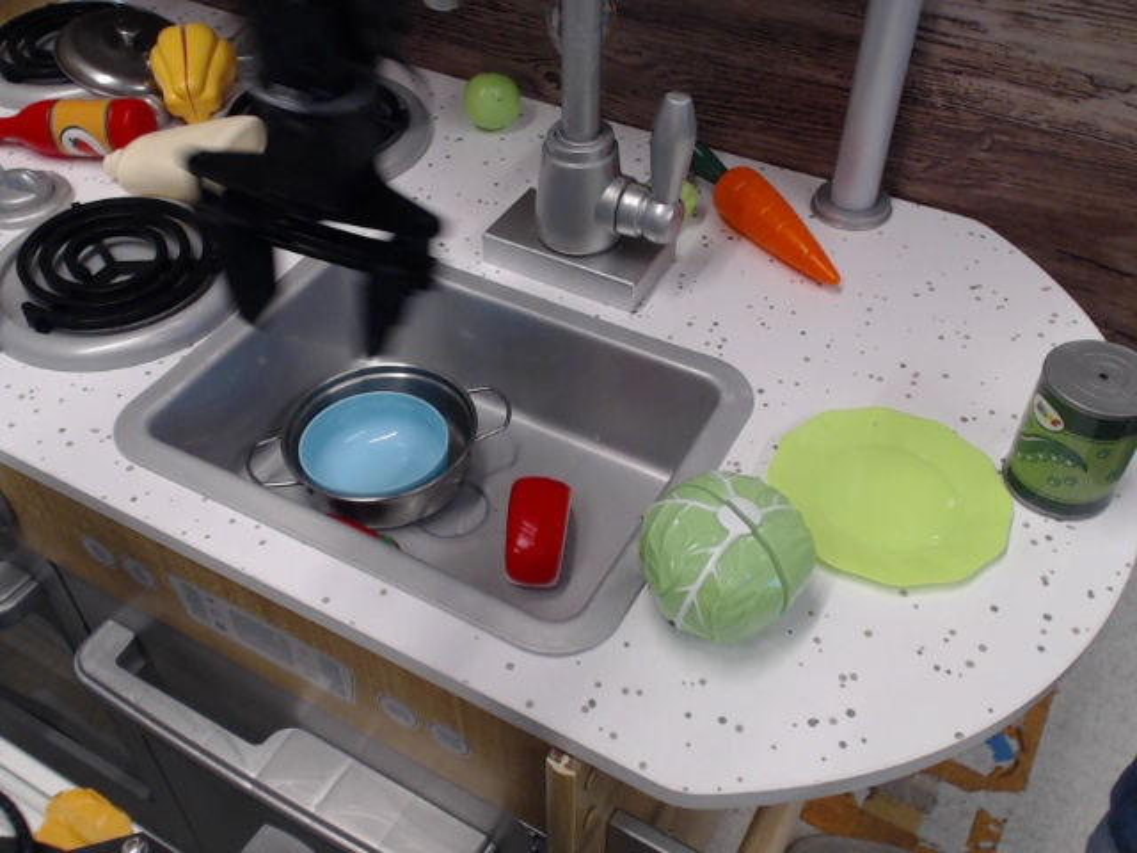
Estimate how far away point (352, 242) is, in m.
0.421
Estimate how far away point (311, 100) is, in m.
0.371
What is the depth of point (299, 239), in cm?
42.2
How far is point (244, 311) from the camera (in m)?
0.445
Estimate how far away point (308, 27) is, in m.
0.352
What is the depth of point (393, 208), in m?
0.410
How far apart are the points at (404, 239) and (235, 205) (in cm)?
6.7
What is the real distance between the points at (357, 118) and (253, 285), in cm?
9.0
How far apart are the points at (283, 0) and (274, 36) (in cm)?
1.4
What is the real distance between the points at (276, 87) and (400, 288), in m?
0.086
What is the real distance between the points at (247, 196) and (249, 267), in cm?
2.8
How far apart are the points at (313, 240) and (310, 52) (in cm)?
8.2
